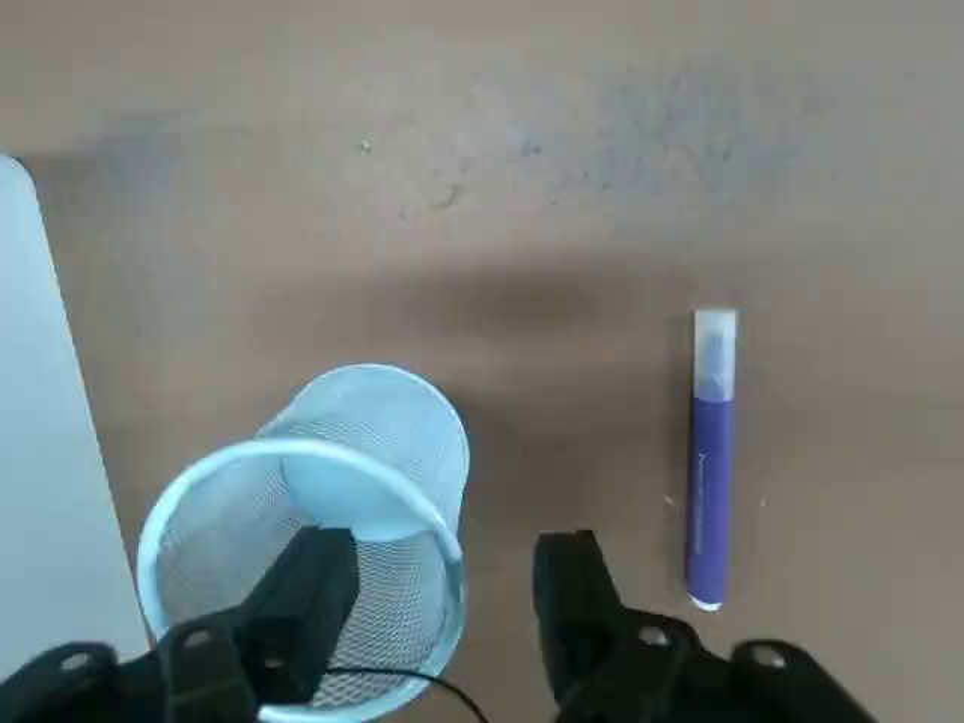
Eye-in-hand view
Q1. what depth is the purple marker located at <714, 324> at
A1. roughly 228 mm

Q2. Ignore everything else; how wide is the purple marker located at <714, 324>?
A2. roughly 16 mm

